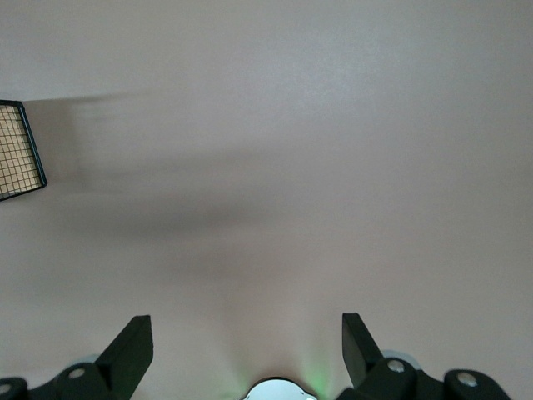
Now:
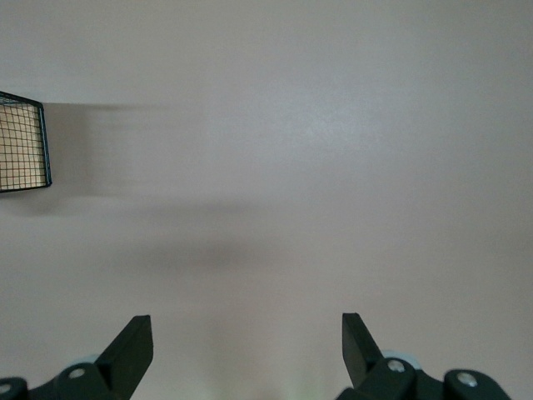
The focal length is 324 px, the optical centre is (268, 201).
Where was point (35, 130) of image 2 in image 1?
[20, 131]
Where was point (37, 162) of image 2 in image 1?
[27, 164]
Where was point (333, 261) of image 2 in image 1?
[336, 232]
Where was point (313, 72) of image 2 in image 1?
[299, 38]
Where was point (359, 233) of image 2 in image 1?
[360, 203]
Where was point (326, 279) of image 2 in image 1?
[330, 250]
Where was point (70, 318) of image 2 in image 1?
[88, 308]
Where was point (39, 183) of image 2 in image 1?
[34, 185]
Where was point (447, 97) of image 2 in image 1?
[446, 50]
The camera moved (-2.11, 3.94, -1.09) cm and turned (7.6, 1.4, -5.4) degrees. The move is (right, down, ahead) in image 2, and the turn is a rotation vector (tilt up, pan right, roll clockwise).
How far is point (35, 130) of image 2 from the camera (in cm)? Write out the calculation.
In image 1: (20, 131)
Lens distortion: small
With the camera's turn undone = (20, 131) rotated by (-7.6, -1.4, 5.4) degrees = (19, 151)
Shift in y = 151 - 130 = 21 px
Pixels from centre = 151 - 201 = -50 px
Depth = (focal length * move down - pixels from centre * move ahead) / shift = (324 * 3.94 - (-50) * (-1.09)) / 21 = (1276.56 - 54.5) / 21 = 1222.06 / 21 = 58.2 cm
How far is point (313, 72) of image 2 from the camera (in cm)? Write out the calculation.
In image 1: (299, 38)
Lens distortion: small
With the camera's turn undone = (299, 38) rotated by (-7.6, -1.4, 5.4) degrees = (302, 92)
Shift in y = 92 - 72 = 20 px
Pixels from centre = 92 - 201 = -109 px
Depth = (focal length * move down - pixels from centre * move ahead) / shift = (324 * 3.94 - (-109) * (-1.09)) / 20 = (1276.56 - 118.81) / 20 = 1157.75 / 20 = 57.9 cm
